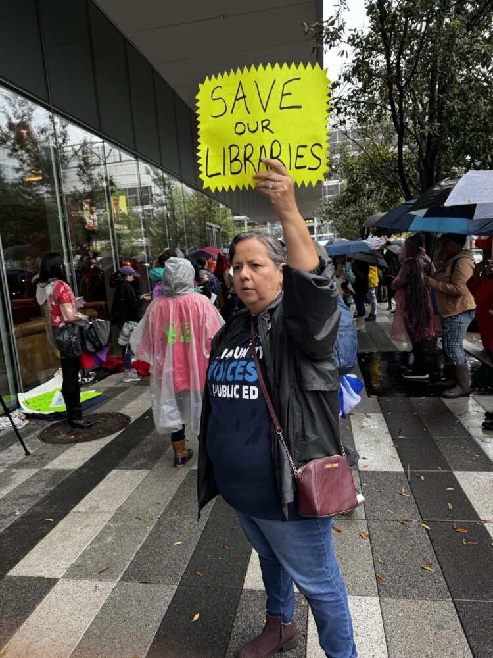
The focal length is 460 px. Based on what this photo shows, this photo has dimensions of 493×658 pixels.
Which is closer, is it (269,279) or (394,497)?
(269,279)

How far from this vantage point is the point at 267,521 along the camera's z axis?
1733mm

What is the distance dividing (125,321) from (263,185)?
20.8 ft

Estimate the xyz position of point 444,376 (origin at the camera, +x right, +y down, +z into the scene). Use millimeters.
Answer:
(2886, 696, 6711)

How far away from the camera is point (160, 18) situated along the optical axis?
884 cm

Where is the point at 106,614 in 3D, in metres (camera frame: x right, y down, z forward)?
(-0.76, 1.54, 2.48)

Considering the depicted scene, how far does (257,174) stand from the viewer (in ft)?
5.30

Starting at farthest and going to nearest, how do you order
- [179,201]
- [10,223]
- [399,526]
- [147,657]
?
1. [179,201]
2. [10,223]
3. [399,526]
4. [147,657]

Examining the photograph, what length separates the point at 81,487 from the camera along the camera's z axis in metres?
3.99

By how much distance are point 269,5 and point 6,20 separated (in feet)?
15.2

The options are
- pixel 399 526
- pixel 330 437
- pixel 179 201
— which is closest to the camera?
pixel 330 437

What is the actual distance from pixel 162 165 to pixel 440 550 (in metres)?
11.1

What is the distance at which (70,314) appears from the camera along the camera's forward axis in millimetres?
5016

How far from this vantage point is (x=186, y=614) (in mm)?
2439

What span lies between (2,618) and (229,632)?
49.9 inches

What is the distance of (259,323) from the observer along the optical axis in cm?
171

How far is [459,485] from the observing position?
3.62m

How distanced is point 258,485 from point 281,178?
109 centimetres

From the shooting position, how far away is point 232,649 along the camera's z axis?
221cm

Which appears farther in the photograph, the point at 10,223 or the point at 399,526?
the point at 10,223

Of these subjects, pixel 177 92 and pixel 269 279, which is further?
pixel 177 92

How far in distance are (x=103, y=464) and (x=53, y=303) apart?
73.3 inches

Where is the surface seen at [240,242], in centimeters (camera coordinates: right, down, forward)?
(-2, -33, 173)
